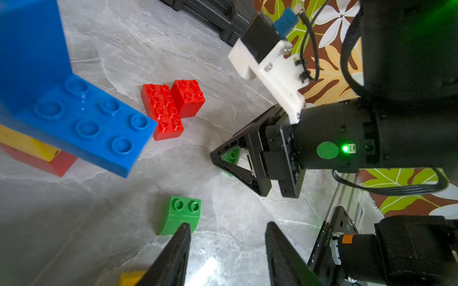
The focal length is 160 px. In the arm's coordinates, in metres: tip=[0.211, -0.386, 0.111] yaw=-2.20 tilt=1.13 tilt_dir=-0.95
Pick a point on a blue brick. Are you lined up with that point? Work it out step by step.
Blue brick: at (53, 106)
Going straight down, the gripper lands at: (174, 239)
Gap right in the picture: about -0.097 m
Gap up in the picture: about 0.045 m
Picture right, in the arm's axes = (cos(yaw), sin(yaw)) = (cos(-2.20), sin(-2.20)) = (-0.589, -0.808)
Picture up, in the arm's axes = (-sin(yaw), cos(yaw)) = (0.808, -0.589)
Move = gap right * picture right + gap up * picture up = -0.097 * (-0.589, -0.808) + 0.045 * (0.808, -0.589) = (0.093, 0.052) m
Target = tip + move = (0.211, -0.386) + (0.093, 0.052) = (0.304, -0.334) m
Length of the move = sqrt(0.093^2 + 0.052^2) = 0.107 m
Lined up (within 0.02 m)? 0.107 >= 0.02, so no
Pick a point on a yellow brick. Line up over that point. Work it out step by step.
Yellow brick: at (131, 276)
Going straight down, the gripper lands at: (174, 239)
Gap right in the picture: about -0.035 m
Gap up in the picture: about -0.025 m
Picture right, in the arm's axes = (cos(yaw), sin(yaw)) = (cos(-2.20), sin(-2.20)) = (-0.589, -0.808)
Picture up, in the arm's axes = (-sin(yaw), cos(yaw)) = (0.808, -0.589)
Move = gap right * picture right + gap up * picture up = -0.035 * (-0.589, -0.808) + (-0.025) * (0.808, -0.589) = (0.000, 0.043) m
Target = tip + move = (0.211, -0.386) + (0.000, 0.043) = (0.211, -0.343) m
Length of the move = sqrt(0.000^2 + 0.043^2) = 0.043 m
Lined up already (within 0.02 m)? 0.043 >= 0.02, so no
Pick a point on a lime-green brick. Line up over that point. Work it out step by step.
Lime-green brick: at (180, 209)
Going straight down, the gripper lands at: (174, 239)
Gap right in the picture: about -0.009 m (measured in the arm's xy plane; from this camera angle, the point appears right of the landing spot)
Gap up in the picture: about 0.022 m
Picture right, in the arm's axes = (cos(yaw), sin(yaw)) = (cos(-2.20), sin(-2.20)) = (-0.589, -0.808)
Picture up, in the arm's axes = (-sin(yaw), cos(yaw)) = (0.808, -0.589)
Move = gap right * picture right + gap up * picture up = -0.009 * (-0.589, -0.808) + 0.022 * (0.808, -0.589) = (0.023, -0.006) m
Target = tip + move = (0.211, -0.386) + (0.023, -0.006) = (0.234, -0.392) m
Length of the move = sqrt(0.023^2 + (-0.006)^2) = 0.024 m
Lined up already (within 0.02 m)? 0.024 >= 0.02, so no
